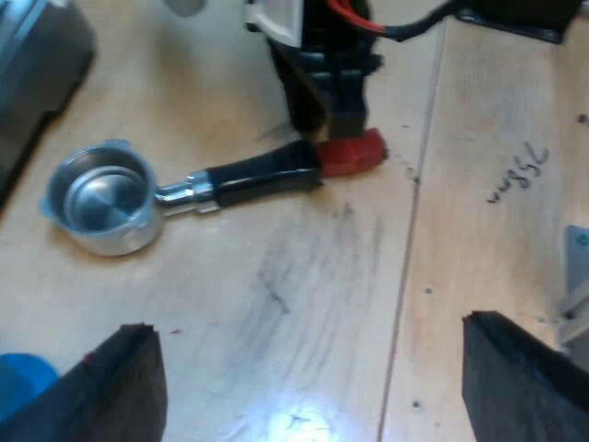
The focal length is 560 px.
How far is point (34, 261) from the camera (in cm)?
33.2
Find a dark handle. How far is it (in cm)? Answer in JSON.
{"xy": [291, 168], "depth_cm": 34.9}
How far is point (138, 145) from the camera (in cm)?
37.8
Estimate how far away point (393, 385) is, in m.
0.315
